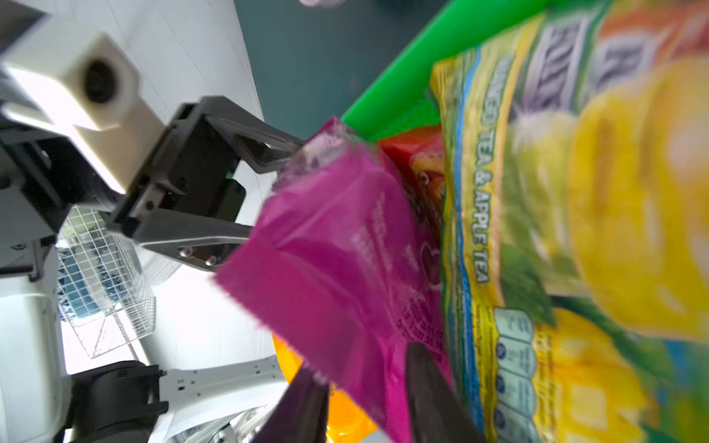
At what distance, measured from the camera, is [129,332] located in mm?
520

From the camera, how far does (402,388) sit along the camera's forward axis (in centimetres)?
8.8

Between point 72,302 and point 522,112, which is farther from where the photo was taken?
point 72,302

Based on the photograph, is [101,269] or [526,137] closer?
[526,137]

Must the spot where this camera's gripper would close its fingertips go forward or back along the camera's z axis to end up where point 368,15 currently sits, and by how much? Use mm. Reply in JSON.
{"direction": "forward", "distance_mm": 160}

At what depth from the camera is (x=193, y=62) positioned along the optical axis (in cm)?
54.8

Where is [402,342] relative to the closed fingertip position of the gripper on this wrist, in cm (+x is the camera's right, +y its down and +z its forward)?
(1.6, -0.5, 0.1)

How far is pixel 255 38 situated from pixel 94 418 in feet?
2.004

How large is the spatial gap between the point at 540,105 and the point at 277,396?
1.558 ft

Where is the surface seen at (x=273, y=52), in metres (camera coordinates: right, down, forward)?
(-0.166, -0.291, 0.471)

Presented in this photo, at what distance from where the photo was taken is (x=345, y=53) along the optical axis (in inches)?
11.82

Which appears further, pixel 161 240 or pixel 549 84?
pixel 161 240

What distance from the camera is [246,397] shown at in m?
0.362

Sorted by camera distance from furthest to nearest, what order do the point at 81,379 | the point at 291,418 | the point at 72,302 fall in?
the point at 72,302
the point at 81,379
the point at 291,418

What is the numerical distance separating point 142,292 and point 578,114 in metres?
0.676

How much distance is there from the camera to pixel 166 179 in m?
0.149

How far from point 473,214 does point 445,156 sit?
0.080 ft

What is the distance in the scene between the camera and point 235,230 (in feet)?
0.465

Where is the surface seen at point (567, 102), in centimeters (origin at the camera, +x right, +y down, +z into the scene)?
(5.3, -2.7, 6.3)

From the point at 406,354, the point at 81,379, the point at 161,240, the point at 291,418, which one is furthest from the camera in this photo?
the point at 81,379

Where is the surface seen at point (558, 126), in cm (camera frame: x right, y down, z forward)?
(5.1, -2.2, 6.5)

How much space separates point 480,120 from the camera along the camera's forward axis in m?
0.082

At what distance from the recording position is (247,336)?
74.1 centimetres

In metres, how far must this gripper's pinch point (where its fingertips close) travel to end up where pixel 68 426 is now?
0.347

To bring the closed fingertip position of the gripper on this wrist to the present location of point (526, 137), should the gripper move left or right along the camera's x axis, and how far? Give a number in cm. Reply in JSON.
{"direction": "right", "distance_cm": 4.6}

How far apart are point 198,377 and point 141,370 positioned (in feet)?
0.211

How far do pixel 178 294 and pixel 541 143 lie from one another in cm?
77.5
